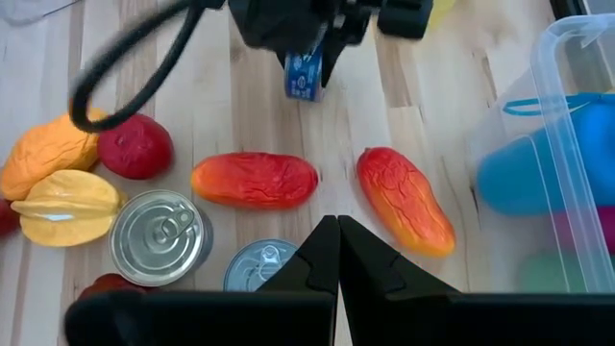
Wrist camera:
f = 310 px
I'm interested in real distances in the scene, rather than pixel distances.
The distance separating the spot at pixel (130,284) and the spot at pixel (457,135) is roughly 36.2cm.
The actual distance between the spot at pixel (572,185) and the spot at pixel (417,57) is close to 23.9cm.
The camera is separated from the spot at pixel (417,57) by 37.3cm.
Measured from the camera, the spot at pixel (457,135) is 35.0cm away.
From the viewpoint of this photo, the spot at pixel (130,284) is 27.3cm away.
